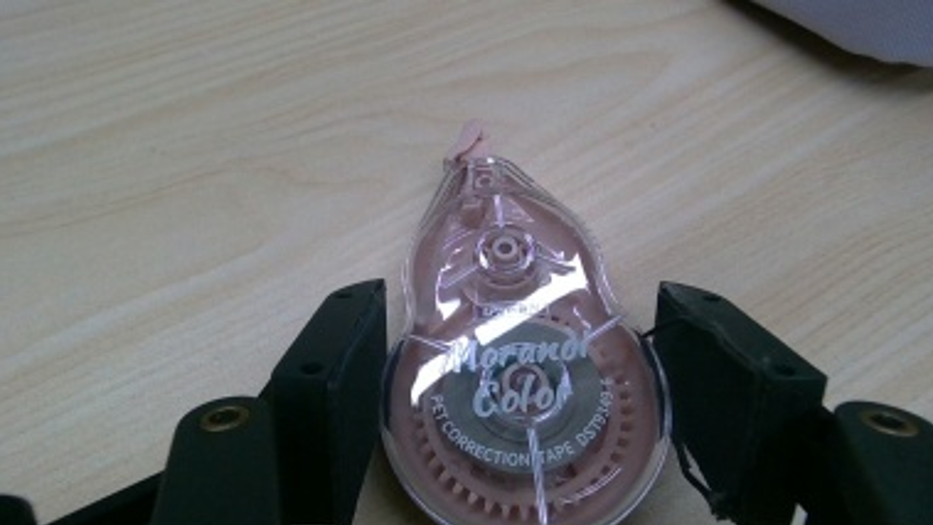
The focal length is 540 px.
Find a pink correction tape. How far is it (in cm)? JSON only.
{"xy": [525, 412], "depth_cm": 7.8}
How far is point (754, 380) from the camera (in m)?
0.07
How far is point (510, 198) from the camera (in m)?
0.10
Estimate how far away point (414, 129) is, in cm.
14.7
